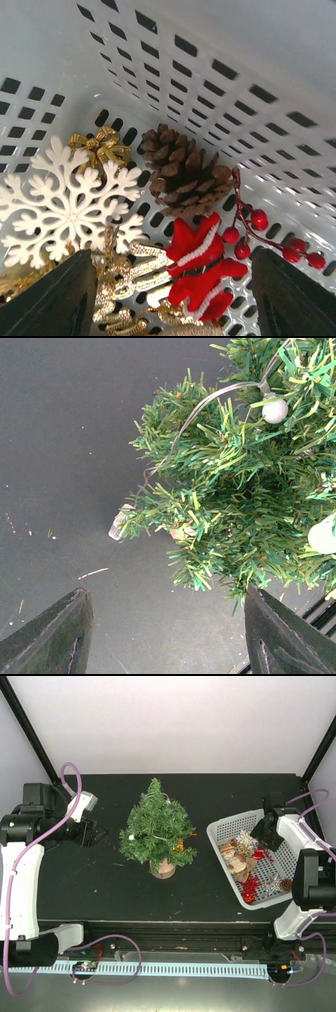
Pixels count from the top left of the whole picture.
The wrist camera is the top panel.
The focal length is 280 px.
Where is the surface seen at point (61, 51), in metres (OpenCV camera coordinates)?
(-0.042, -0.046, 0.107)

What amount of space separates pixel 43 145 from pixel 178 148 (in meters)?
0.07

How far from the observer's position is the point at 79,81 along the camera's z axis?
13.1cm

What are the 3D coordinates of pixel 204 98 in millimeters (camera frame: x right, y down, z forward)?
(11, -21, 85)

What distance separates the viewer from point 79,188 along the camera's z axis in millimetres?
141

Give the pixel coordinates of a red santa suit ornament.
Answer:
(205, 270)

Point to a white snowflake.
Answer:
(66, 203)

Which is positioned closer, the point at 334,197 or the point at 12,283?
the point at 334,197

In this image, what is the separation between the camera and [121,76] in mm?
116

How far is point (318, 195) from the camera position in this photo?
10.4 cm

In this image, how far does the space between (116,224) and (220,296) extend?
0.07 meters

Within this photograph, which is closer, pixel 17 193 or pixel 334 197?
pixel 334 197

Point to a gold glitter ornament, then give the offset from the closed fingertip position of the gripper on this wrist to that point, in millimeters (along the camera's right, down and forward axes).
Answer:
(134,276), offset (-22, 30, 64)

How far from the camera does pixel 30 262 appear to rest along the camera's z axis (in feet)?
0.50

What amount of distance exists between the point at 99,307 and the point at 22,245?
5.8 centimetres

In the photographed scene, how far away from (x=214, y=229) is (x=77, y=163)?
7.6 centimetres

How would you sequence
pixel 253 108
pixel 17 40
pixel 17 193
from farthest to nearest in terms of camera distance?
pixel 17 193
pixel 17 40
pixel 253 108

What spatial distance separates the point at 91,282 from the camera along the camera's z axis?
0.296 ft

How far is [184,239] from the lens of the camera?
14.1 centimetres

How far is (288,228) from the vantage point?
5.86 inches

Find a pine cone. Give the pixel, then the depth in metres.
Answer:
(182,171), 0.123 metres
